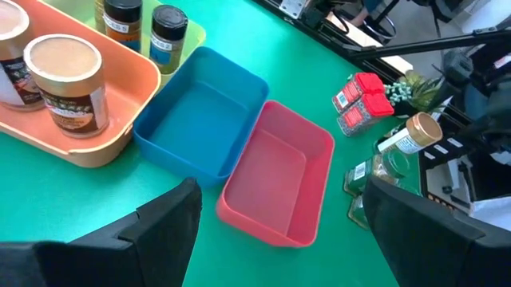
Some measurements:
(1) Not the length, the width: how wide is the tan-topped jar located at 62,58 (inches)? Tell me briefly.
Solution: The breadth of the tan-topped jar located at 62,58 is about 2.4 inches.
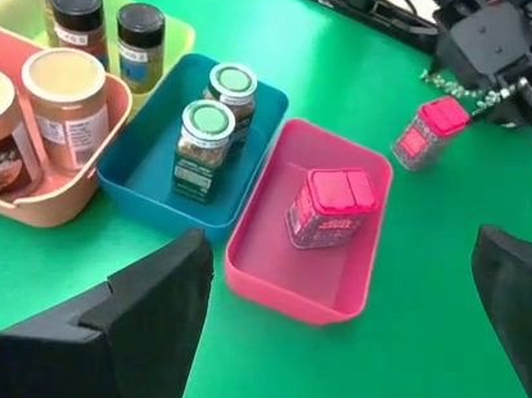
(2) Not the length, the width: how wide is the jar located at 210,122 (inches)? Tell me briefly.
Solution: The breadth of the jar located at 210,122 is about 1.7 inches.
